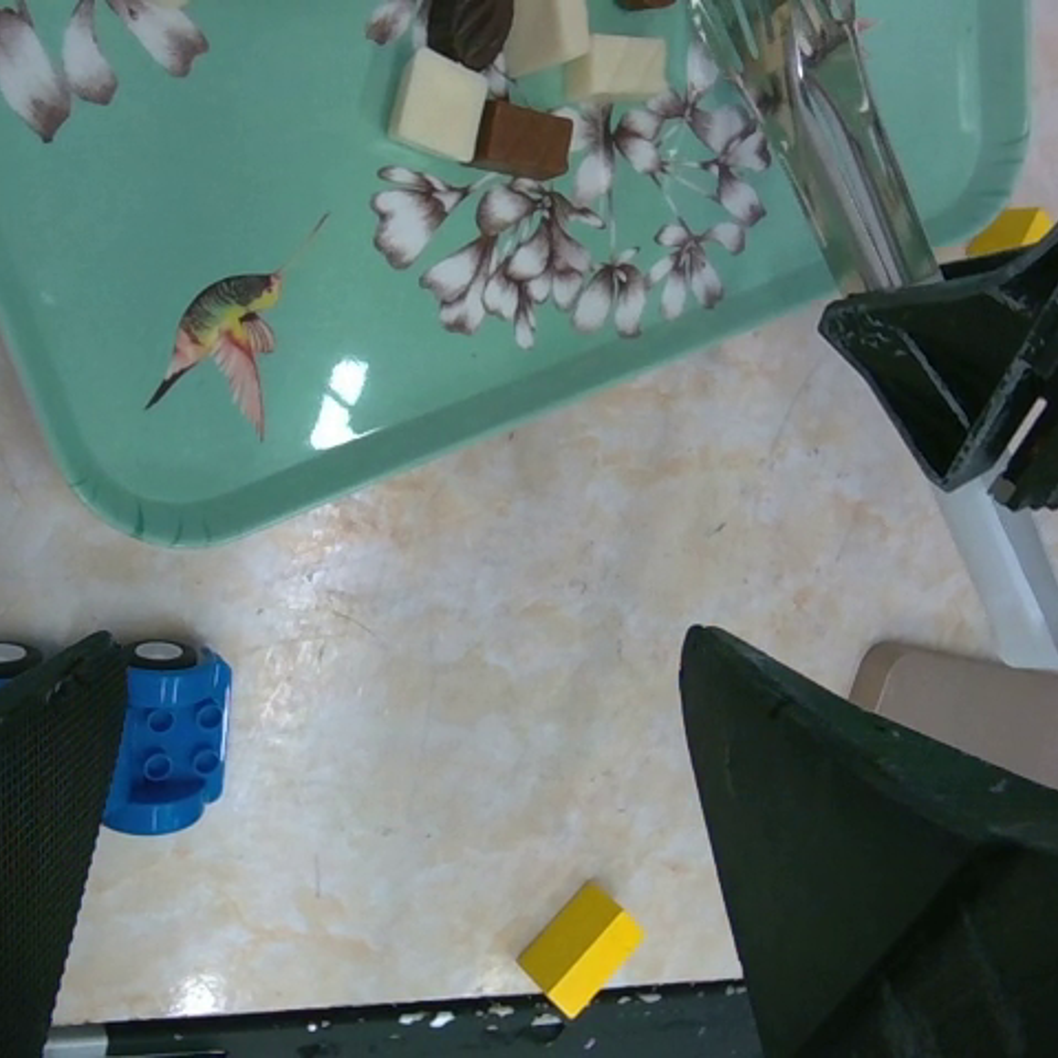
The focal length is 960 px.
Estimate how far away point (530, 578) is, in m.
0.384
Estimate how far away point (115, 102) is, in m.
0.272
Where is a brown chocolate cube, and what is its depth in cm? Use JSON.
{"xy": [521, 133], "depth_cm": 31.5}
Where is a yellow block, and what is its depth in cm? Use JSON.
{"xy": [585, 942], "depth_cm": 41.8}
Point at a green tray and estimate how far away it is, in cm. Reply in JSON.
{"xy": [184, 177], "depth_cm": 28.5}
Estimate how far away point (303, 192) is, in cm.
30.2
